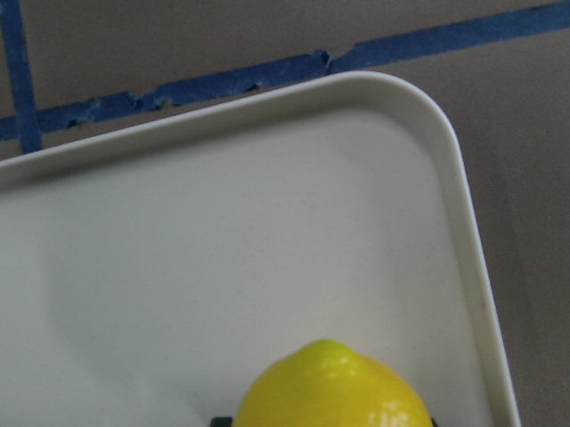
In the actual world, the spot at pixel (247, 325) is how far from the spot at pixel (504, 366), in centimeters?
about 9.3 cm
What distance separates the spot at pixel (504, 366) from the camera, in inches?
about 5.5 in
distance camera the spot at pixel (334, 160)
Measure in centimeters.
about 15.6 cm
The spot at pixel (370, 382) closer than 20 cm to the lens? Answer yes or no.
yes
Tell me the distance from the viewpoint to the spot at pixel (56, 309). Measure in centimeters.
about 17.0 cm
